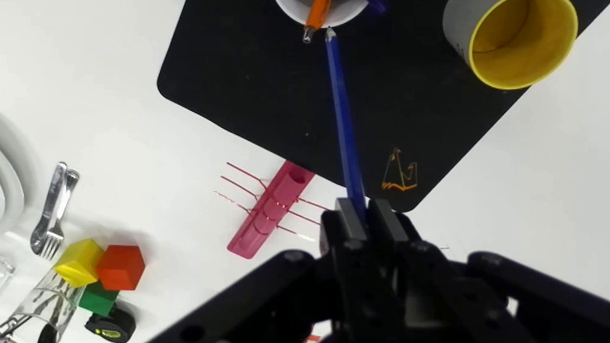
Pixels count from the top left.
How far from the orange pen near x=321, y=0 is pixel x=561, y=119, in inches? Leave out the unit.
13.0

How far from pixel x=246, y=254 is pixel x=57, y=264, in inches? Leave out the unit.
11.2

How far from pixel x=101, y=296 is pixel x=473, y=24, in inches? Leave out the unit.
24.7

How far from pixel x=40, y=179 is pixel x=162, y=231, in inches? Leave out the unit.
7.2

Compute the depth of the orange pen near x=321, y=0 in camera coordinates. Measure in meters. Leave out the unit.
0.336

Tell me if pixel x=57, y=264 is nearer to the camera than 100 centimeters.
yes

